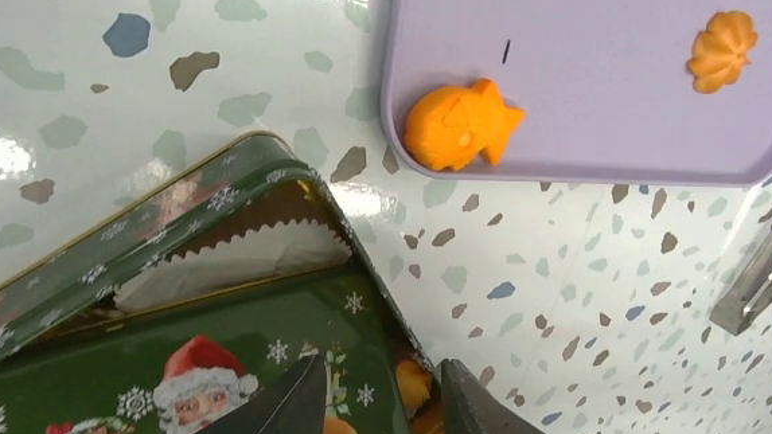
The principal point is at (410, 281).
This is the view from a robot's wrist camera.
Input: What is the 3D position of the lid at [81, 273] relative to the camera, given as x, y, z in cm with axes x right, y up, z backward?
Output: -10.8, 0.3, -17.1
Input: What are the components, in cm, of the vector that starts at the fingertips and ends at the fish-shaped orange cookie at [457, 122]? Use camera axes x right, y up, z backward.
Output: 2.8, 9.1, -7.3
